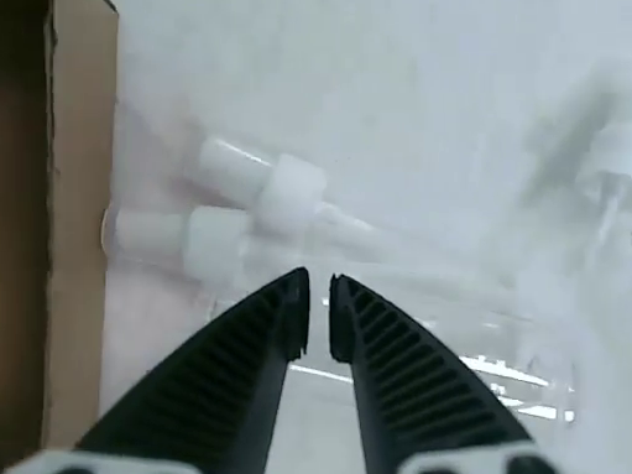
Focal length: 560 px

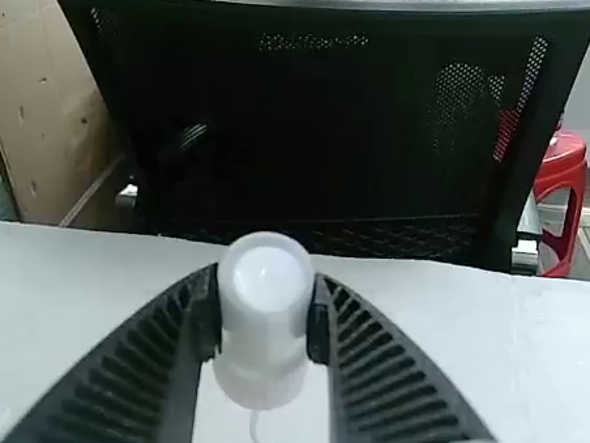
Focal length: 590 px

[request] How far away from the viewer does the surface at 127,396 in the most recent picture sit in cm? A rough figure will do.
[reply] approx. 9 centimetres
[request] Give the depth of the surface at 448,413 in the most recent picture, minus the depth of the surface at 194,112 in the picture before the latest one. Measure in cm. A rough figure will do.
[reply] -10 centimetres
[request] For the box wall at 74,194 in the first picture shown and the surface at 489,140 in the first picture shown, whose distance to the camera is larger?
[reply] the surface at 489,140 in the first picture shown
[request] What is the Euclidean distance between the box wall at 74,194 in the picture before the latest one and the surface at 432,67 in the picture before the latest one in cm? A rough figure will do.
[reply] approx. 12 centimetres
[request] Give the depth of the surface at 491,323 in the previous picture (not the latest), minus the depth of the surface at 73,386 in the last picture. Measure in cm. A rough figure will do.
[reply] 9 centimetres
